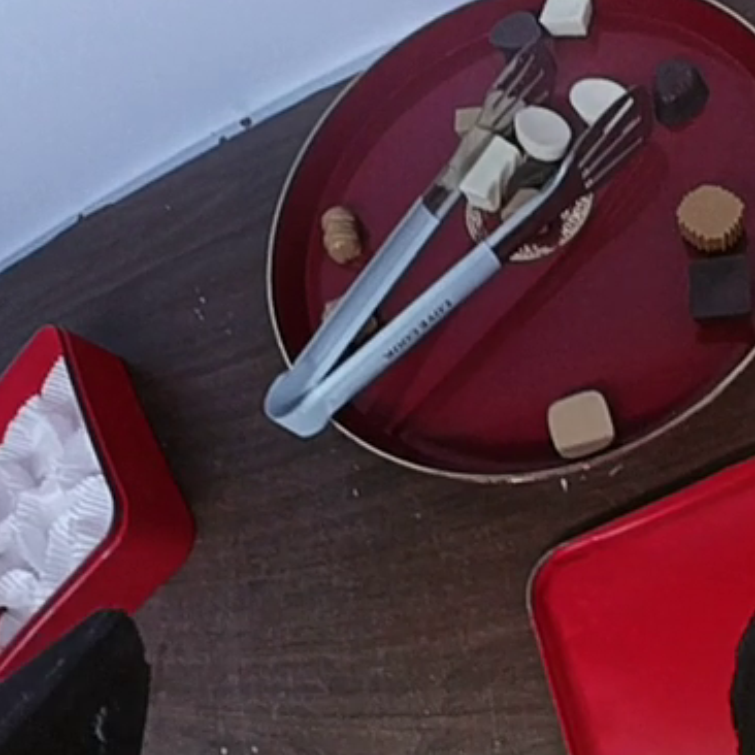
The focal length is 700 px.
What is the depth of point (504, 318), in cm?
34.1
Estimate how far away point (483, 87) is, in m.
0.42
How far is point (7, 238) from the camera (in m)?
0.64
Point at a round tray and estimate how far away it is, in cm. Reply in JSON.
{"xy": [634, 349], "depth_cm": 30.4}
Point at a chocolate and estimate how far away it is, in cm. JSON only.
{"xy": [582, 421], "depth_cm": 28.9}
